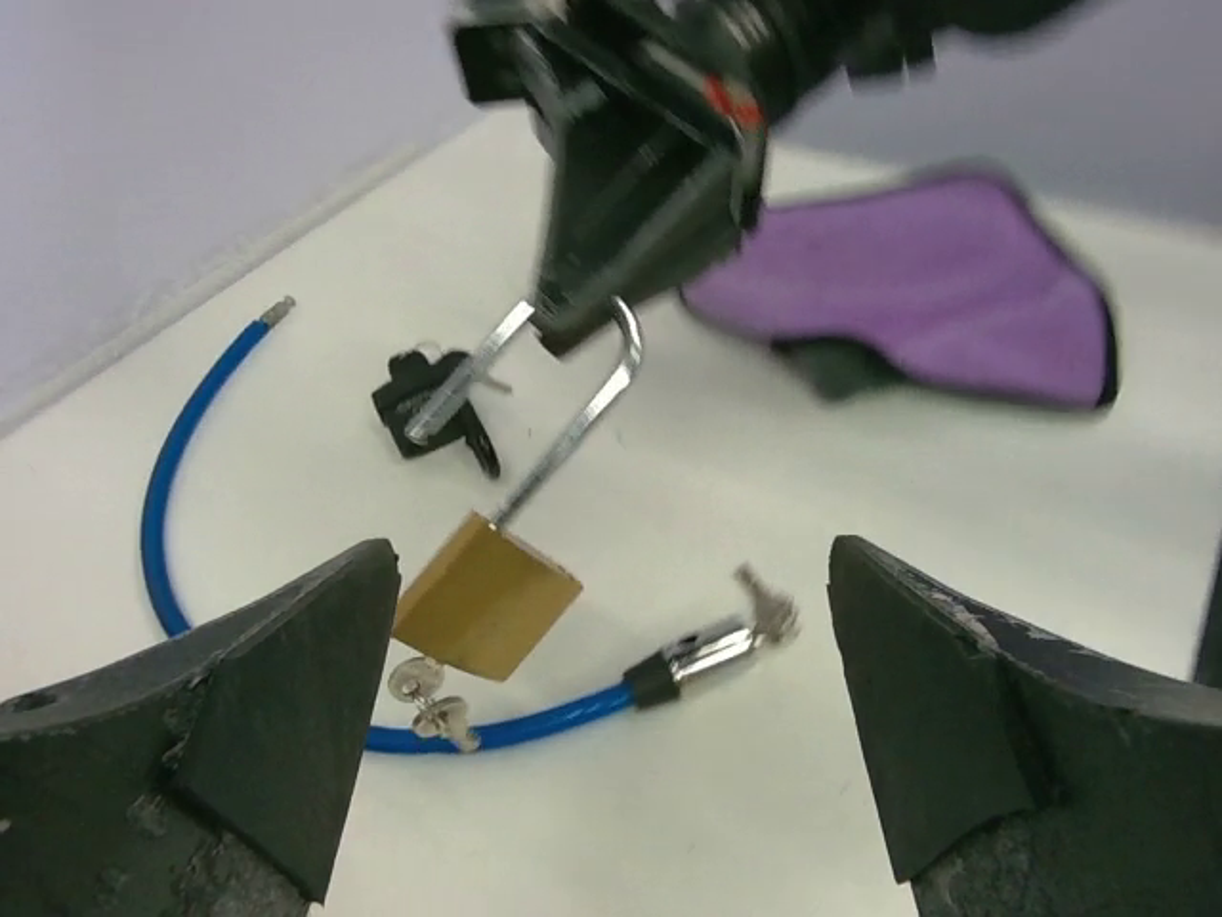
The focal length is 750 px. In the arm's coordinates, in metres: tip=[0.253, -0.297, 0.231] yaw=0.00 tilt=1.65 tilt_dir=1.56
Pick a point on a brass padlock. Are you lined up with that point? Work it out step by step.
Brass padlock: pixel (489, 597)
Where the gripper would land, going straight down: (678, 866)
Error right in the image: about -0.048 m
Error up in the image: about 0.044 m
Image right, in the arm's axes = (cos(yaw), sin(yaw)) = (cos(0.00), sin(0.00)) = (1.000, 0.000)
Image up, in the arm's axes = (-sin(yaw), cos(yaw)) = (0.000, 1.000)
Move = error right * image right + error up * image up = -0.048 * (1.000, 0.000) + 0.044 * (0.000, 1.000) = (-0.048, 0.044) m
New position = tip + move = (0.253, -0.297) + (-0.048, 0.044) = (0.205, -0.253) m
Distance to move = sqrt((-0.048)^2 + 0.044^2) = 0.065 m
Lined up (within 0.02 m)? 0.065 >= 0.02, so no
